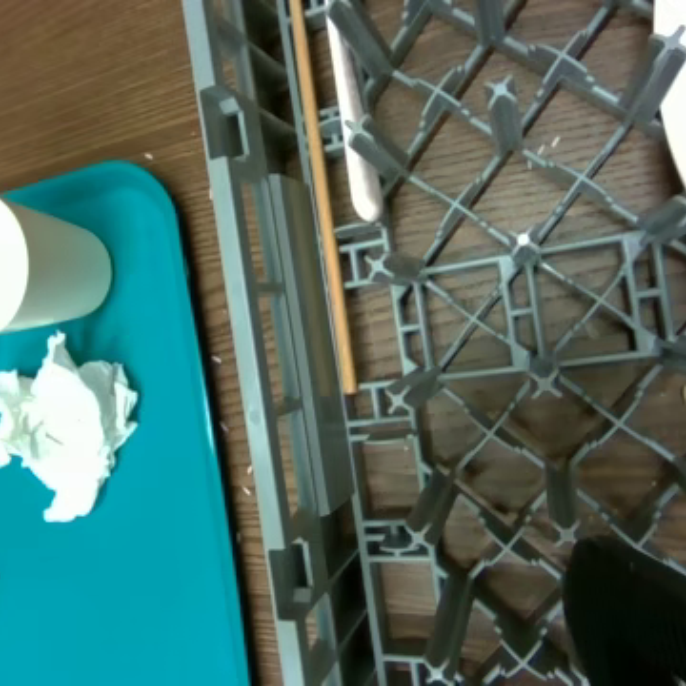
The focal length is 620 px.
fingertips → the thin wooden stick (centimetres):
23.3
TCP to the white tissue along tool axis (centimetres):
25.0
sideways offset of the white tissue from fingertips (centimetres):
left 13.3
